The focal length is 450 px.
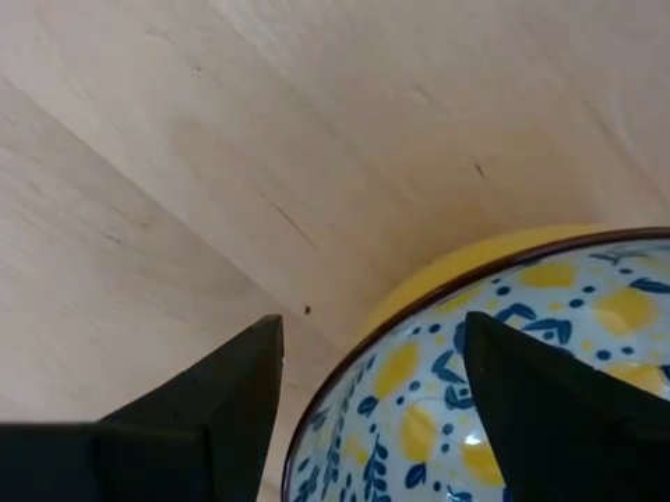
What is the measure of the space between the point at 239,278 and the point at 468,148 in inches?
3.26

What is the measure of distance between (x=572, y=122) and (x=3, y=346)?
0.205 meters

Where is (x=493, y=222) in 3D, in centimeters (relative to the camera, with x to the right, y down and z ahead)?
(4.9, -0.9, 14.2)

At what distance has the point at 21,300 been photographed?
0.505 feet

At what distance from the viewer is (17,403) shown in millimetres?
173

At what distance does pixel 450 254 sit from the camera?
0.479 feet

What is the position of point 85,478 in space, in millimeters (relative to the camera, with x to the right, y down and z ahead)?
(-20, 18, 35)

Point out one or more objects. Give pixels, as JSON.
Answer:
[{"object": "yellow patterned bowl", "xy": [592, 324]}]

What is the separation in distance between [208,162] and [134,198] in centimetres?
2.7

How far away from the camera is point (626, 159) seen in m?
0.134

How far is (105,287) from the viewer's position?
15.2 centimetres

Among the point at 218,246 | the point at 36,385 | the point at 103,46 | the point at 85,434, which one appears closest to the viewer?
the point at 85,434

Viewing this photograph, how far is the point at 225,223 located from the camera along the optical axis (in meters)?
0.142

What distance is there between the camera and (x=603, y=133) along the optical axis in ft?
0.430

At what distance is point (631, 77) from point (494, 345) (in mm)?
91

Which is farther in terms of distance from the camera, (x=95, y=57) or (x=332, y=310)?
(x=332, y=310)

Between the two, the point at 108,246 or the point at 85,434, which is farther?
the point at 108,246

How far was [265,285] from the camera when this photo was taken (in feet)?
0.496
